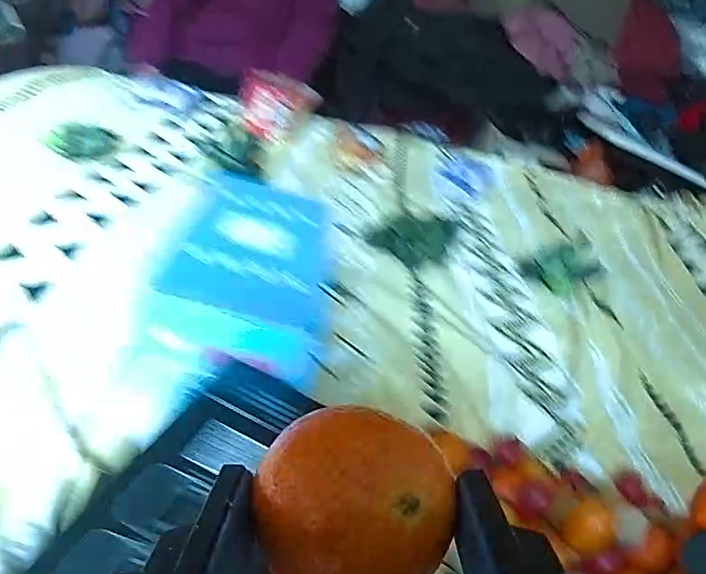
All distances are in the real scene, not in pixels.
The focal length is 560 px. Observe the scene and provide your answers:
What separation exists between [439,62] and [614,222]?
659 millimetres

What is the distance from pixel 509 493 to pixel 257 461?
23.7 cm

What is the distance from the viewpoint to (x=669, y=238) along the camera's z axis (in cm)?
105.9

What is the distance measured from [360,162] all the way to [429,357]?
51.8cm

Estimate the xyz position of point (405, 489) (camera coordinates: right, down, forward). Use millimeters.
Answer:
(9, 35, 93)

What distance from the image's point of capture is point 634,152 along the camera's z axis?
1.375m

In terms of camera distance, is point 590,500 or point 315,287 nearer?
point 315,287

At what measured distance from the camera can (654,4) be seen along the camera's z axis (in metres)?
1.435

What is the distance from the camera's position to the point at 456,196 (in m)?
1.032

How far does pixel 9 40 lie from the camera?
62.16 inches

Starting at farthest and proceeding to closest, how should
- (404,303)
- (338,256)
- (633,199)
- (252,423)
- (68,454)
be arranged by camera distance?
(633,199) > (338,256) > (404,303) > (68,454) > (252,423)

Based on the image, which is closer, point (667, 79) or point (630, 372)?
point (630, 372)

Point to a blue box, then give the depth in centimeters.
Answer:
[244,281], 25.8 centimeters

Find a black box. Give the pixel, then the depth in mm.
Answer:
(180, 490), 163 mm

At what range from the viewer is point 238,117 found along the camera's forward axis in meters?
1.032

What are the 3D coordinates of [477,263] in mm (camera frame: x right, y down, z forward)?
(177, -34, 783)

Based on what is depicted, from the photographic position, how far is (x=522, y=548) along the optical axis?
0.082 metres

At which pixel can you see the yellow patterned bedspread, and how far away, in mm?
(590, 317), 710 mm

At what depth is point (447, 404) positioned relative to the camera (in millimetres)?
458

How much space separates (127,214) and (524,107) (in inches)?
48.46
